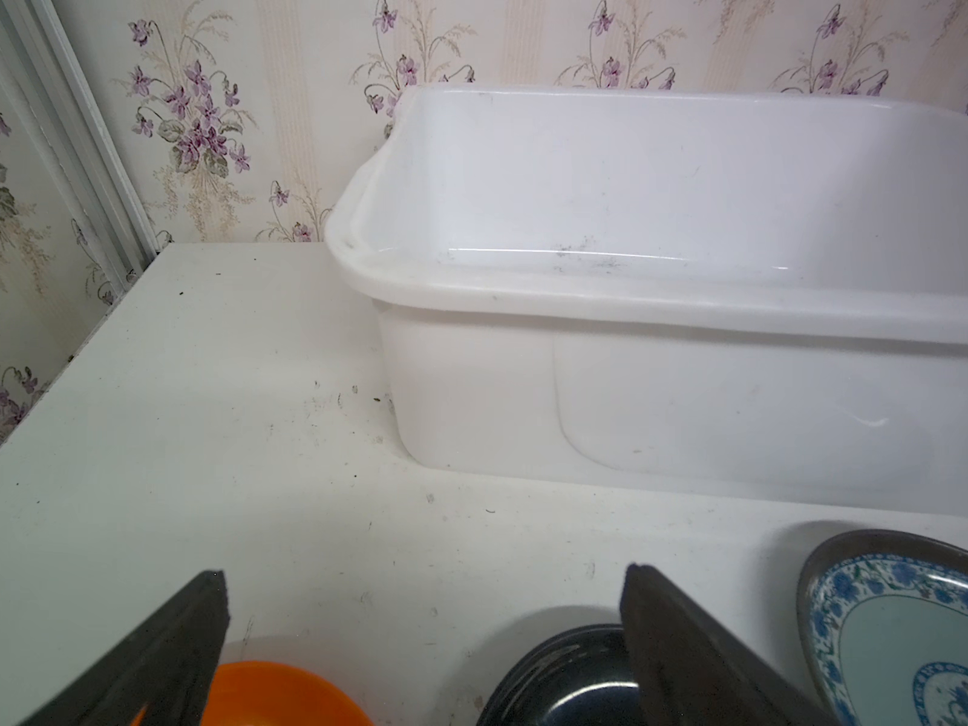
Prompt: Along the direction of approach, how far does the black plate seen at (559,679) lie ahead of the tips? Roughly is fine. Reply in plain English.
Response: Projected onto the approach axis, the distance from the fingertips to the black plate seen at (559,679) comes to 1 in.

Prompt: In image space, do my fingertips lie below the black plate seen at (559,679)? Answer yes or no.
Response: No.

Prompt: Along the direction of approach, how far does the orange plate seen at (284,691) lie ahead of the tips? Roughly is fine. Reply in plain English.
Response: Projected onto the approach axis, the distance from the fingertips to the orange plate seen at (284,691) comes to 1 in.

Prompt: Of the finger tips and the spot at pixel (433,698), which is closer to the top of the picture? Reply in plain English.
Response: The finger tips are nearer the top of the picture than the spot at pixel (433,698).

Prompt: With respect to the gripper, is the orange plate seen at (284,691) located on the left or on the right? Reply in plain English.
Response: The lateral correction needed for the orange plate seen at (284,691) is to the left.

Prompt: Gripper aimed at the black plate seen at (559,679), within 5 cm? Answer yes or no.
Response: No.

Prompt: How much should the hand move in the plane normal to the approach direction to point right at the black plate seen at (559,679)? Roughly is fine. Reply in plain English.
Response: The in-plane displacement from the gripper axis to the black plate seen at (559,679) amounts to 2 in right and 4 in down.

